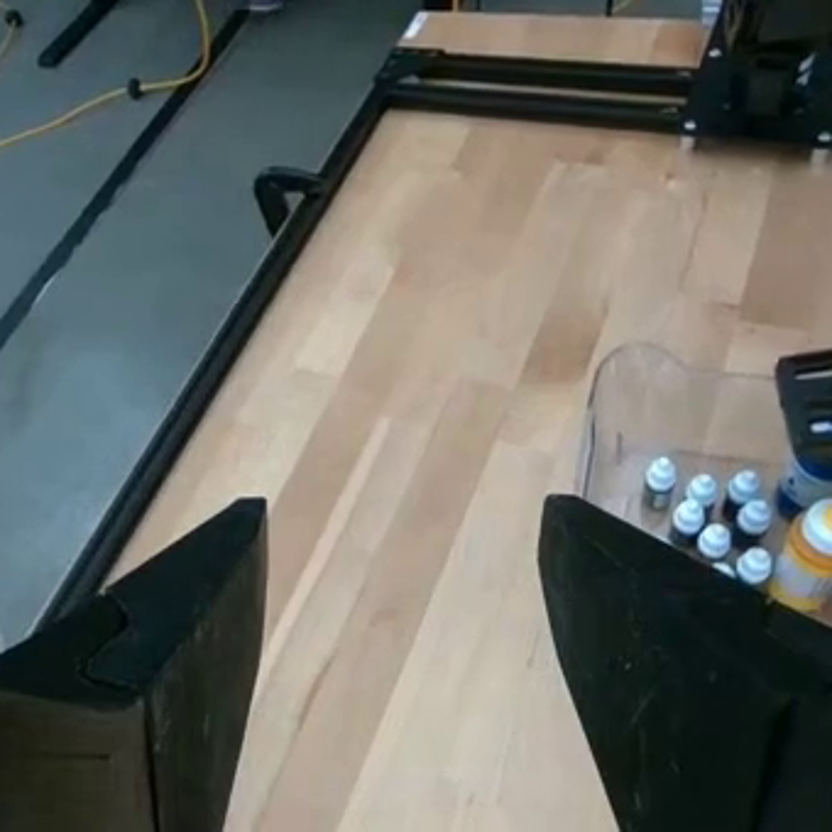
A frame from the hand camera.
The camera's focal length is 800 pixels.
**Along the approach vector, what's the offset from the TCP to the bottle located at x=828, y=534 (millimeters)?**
281 millimeters

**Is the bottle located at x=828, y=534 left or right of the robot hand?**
right

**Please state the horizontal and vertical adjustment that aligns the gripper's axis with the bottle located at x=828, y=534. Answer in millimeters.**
right by 267 millimeters; down by 160 millimeters

